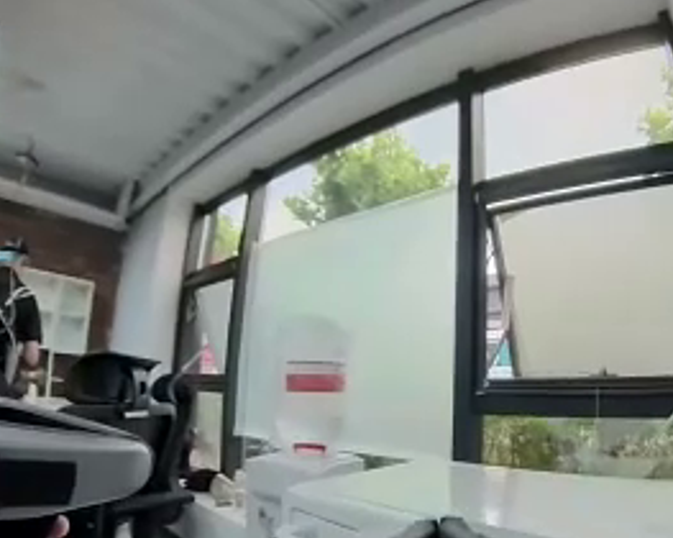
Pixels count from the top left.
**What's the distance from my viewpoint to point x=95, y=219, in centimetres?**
374.7 centimetres

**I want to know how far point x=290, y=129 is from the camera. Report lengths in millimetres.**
2413 millimetres

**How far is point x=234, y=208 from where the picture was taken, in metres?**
3.143 metres

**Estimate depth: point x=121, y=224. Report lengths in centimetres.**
390.4 centimetres

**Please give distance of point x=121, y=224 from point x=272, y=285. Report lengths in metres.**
2.358 metres

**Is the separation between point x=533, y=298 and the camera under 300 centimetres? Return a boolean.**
True

